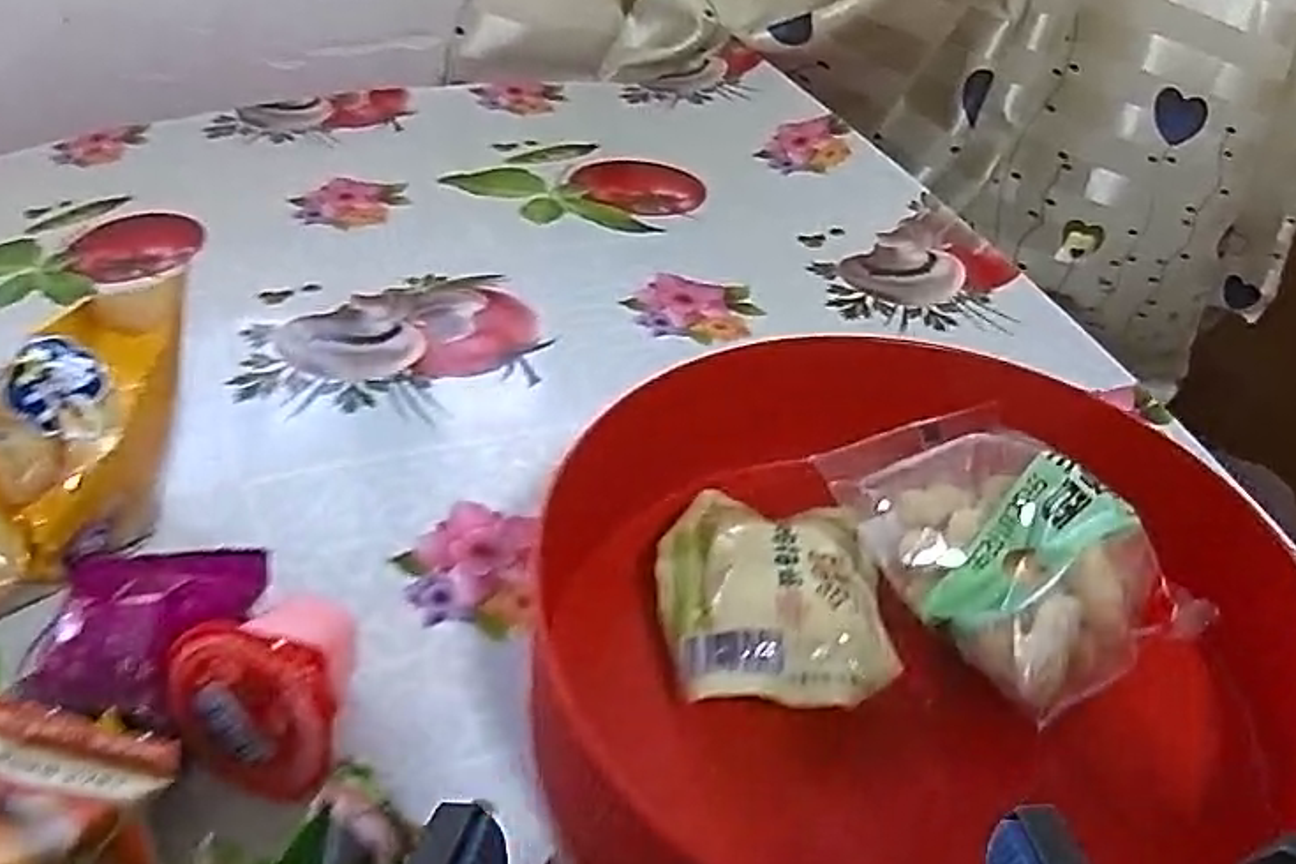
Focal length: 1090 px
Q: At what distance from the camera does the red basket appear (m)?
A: ~0.246 m
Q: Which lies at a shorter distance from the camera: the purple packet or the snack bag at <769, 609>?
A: the purple packet
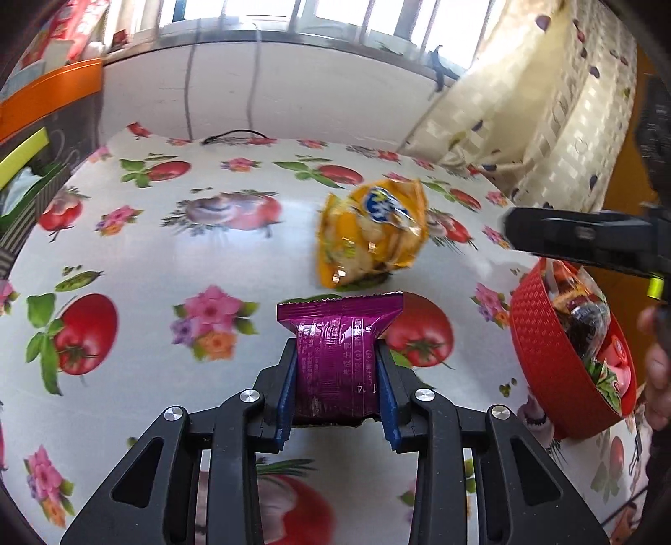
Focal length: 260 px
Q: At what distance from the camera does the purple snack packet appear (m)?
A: ~0.109 m
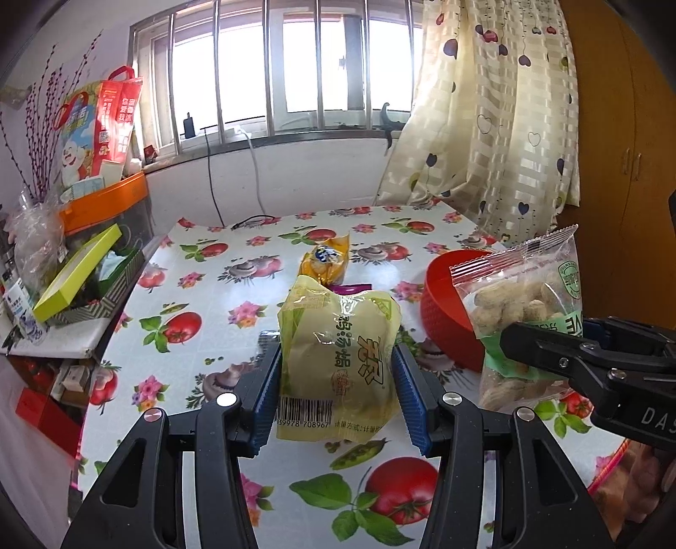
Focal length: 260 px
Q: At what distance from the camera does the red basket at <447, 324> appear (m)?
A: ~0.267 m
